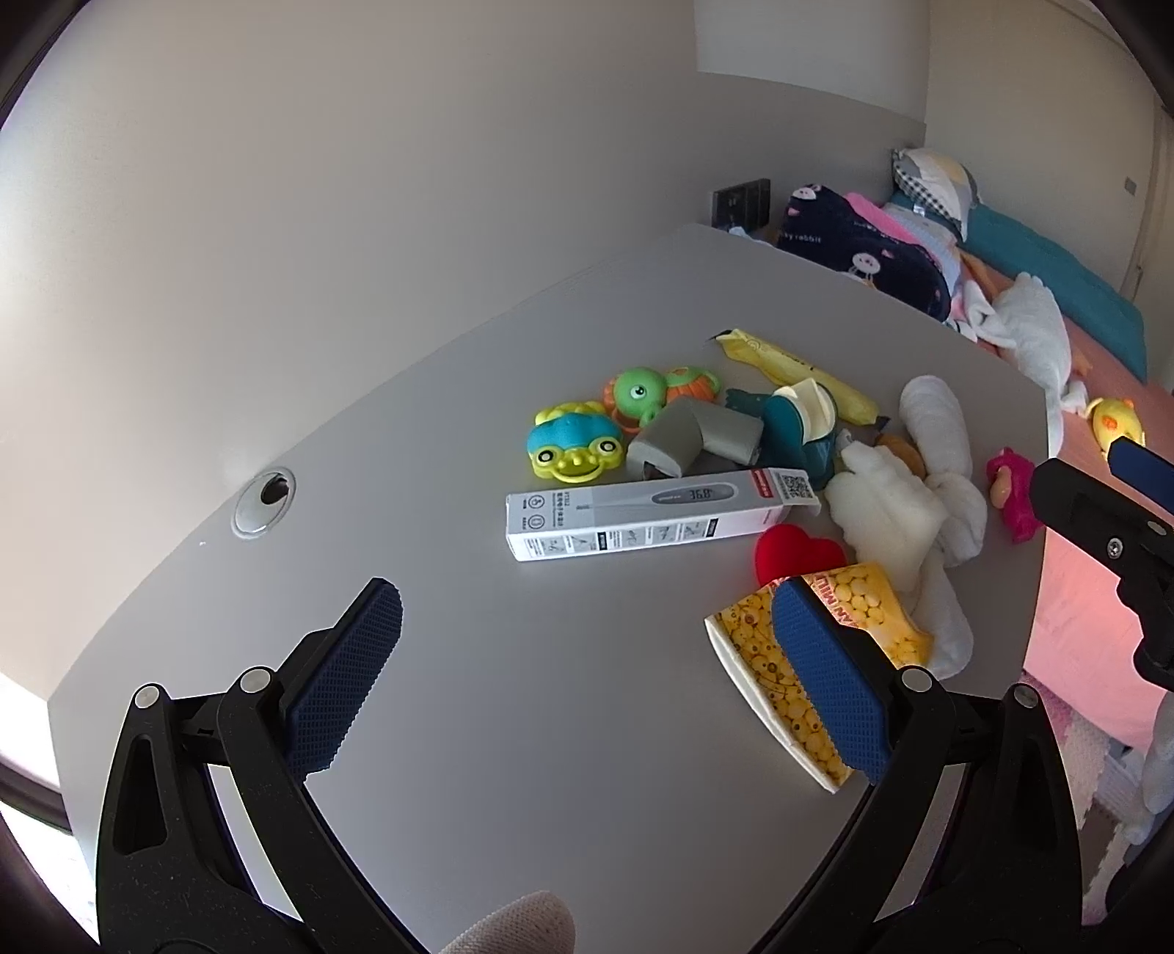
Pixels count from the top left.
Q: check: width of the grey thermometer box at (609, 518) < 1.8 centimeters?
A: nope
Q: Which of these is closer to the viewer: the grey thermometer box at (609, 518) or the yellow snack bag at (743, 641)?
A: the yellow snack bag
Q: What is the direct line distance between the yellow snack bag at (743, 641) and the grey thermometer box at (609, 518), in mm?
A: 88 millimeters
